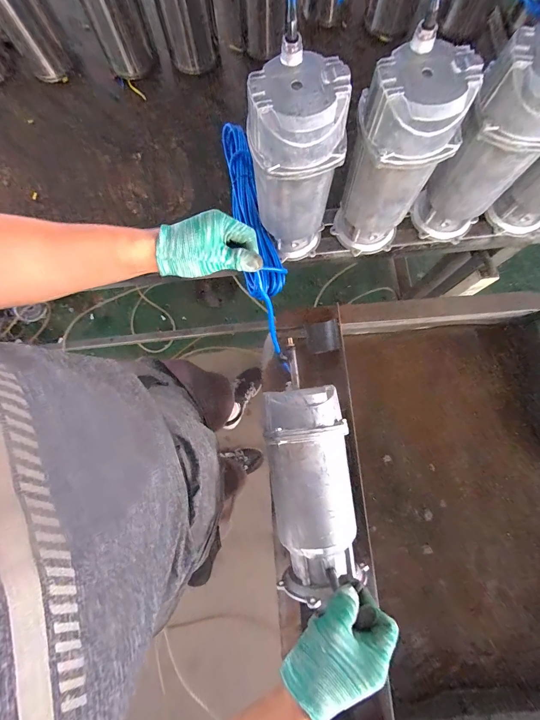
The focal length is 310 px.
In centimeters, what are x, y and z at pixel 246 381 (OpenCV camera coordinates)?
(-10.2, 9.5, 136.3)

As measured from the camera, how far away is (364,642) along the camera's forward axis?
1.080 ft

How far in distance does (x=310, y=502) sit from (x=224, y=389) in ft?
1.408

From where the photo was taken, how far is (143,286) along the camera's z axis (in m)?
1.476

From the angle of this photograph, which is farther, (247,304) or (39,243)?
(247,304)

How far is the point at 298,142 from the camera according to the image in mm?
378

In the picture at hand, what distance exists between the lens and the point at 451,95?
0.364 metres

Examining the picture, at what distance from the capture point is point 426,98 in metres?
0.364

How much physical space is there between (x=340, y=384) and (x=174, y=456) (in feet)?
1.242

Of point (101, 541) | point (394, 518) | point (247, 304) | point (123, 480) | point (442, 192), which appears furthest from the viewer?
point (247, 304)

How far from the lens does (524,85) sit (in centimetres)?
38.0

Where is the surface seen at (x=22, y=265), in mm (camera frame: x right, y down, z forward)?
(-266, -101, 334)

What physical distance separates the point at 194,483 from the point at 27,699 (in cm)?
23.3

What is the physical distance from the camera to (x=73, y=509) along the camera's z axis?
20.5 cm

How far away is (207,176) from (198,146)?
0.074m

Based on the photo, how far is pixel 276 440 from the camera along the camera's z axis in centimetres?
45.9

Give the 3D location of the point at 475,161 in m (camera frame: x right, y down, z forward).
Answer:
(0.308, -0.298, 0.466)

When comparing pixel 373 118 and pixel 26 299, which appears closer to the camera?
pixel 26 299

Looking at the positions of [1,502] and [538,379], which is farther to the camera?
[538,379]

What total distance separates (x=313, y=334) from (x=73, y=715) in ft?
1.787

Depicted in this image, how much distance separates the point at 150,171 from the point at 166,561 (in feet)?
2.575

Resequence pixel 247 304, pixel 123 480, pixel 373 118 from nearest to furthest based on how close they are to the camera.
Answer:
pixel 123 480 → pixel 373 118 → pixel 247 304

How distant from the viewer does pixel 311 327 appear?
2.031ft
